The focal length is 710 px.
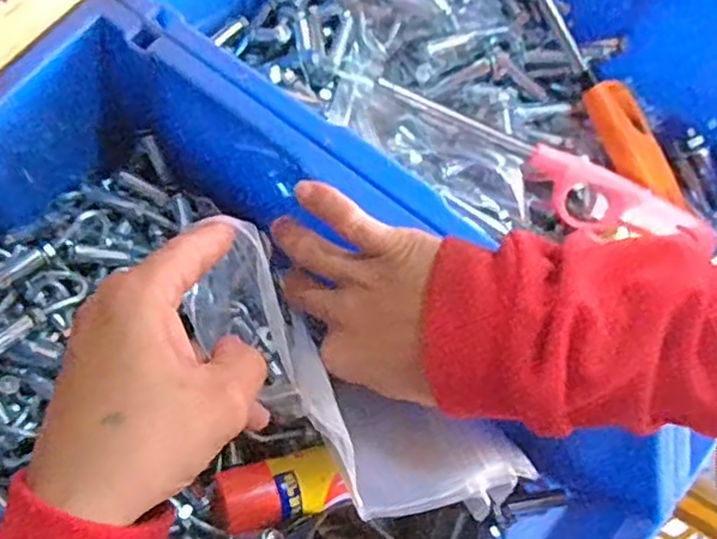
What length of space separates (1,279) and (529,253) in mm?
305

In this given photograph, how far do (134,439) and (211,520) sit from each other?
0.623 feet

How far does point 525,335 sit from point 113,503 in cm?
19.0

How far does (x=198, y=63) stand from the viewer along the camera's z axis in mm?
430

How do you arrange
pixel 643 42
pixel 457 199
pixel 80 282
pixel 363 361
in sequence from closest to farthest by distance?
pixel 363 361 < pixel 80 282 < pixel 457 199 < pixel 643 42

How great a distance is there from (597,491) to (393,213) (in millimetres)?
213

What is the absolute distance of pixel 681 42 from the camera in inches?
22.91

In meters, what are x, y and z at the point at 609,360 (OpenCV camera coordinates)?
(0.104, 0.042, 0.321)

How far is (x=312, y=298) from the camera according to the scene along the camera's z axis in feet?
1.31

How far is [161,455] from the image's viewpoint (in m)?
0.24

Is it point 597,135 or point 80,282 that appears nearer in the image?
point 80,282

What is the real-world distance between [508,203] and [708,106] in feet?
0.53

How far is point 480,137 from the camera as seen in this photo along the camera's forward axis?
53.9 centimetres

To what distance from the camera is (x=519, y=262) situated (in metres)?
0.35

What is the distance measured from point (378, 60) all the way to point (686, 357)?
0.33m

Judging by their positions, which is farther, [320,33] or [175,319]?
[320,33]

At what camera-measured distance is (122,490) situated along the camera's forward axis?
0.23 m

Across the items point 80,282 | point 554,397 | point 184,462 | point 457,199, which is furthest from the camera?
point 457,199

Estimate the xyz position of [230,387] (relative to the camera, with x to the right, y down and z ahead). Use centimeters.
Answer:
(-5.0, 4.6, 26.9)

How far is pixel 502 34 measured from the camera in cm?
59.4

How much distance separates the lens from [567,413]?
32.8 centimetres

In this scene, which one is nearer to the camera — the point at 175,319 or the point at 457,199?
the point at 175,319

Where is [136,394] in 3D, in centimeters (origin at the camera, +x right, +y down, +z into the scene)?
(-8.0, 4.5, 24.5)
